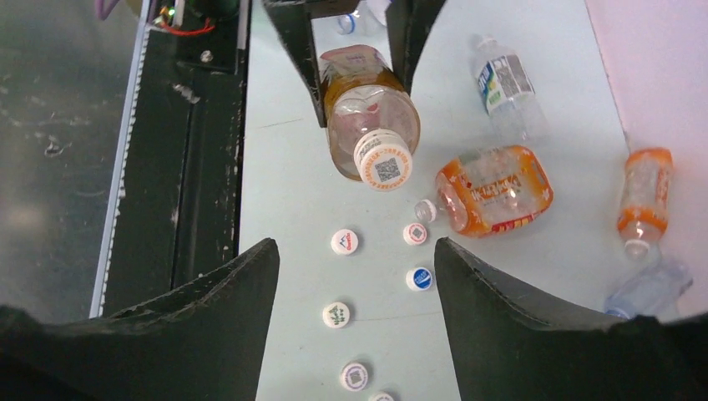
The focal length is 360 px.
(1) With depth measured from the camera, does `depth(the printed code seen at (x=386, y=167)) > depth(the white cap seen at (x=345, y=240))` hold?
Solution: no
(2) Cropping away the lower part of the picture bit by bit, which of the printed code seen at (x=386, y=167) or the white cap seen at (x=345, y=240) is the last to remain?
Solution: the printed code
